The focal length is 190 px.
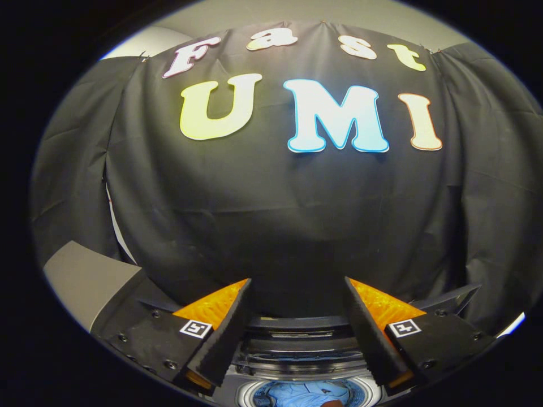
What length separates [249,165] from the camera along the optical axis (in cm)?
60.2

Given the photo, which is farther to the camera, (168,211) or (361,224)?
(168,211)

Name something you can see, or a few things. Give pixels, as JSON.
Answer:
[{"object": "top-loading washing machine", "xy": [297, 350]}]

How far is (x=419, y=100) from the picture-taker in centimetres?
44.2

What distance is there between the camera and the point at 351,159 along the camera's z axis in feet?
1.775

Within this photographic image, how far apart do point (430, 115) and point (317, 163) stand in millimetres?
552

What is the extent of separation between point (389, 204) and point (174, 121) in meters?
0.908

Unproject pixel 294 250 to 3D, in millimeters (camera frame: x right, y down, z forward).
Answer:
(78, 192, 632)

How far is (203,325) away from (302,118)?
0.622 m

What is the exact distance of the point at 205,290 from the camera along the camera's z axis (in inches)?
29.97

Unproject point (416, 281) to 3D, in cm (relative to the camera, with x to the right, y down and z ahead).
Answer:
(68.9, 43.8, 61.9)

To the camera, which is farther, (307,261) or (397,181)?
(307,261)

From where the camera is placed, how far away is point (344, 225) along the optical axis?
588mm

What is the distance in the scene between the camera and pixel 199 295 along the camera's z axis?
2.539ft

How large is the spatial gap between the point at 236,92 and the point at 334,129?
405 mm

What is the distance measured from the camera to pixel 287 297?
2.261 ft

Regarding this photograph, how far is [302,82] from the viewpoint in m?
0.513
